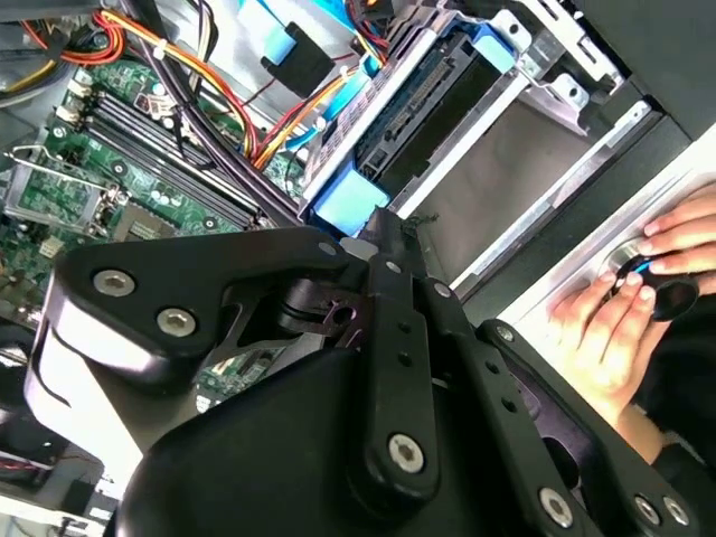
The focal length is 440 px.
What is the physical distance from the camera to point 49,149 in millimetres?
312

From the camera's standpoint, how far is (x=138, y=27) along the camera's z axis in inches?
8.03

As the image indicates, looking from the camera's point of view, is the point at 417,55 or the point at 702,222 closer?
the point at 417,55

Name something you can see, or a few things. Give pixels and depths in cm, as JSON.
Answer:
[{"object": "disk", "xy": [349, 201], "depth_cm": 19.6}]

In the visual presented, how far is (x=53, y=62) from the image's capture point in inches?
10.90

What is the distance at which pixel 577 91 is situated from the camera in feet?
0.57

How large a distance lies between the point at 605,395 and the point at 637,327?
0.268 feet

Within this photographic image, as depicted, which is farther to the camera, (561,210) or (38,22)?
(38,22)

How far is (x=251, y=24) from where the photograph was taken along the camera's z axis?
0.421 feet

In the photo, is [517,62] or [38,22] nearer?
[517,62]

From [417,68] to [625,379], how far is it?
352 millimetres

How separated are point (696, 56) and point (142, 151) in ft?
1.04

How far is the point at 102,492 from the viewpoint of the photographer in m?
0.31

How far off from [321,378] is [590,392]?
1.404 ft

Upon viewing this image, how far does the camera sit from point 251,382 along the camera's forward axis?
0.44 m

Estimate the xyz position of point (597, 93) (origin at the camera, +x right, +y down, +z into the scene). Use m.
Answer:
(0.094, -0.067, 0.171)

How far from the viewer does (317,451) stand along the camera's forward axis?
66 millimetres

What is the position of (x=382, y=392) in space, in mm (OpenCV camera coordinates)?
(4, 21, 72)
